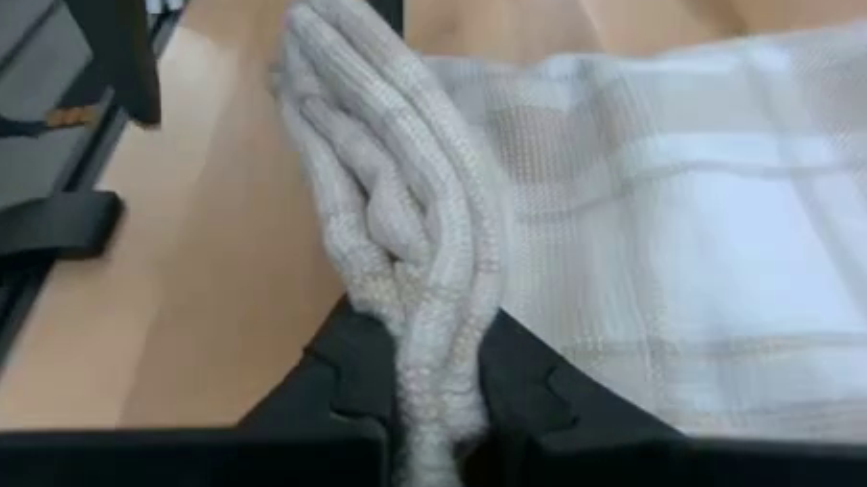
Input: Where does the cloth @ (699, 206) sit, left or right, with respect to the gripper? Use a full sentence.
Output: The cloth @ (699, 206) is positioned to the gripper's right.
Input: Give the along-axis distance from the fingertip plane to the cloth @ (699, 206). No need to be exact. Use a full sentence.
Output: Depth-wise, along the approach, the cloth @ (699, 206) lies in front of the fingers by 3 cm.
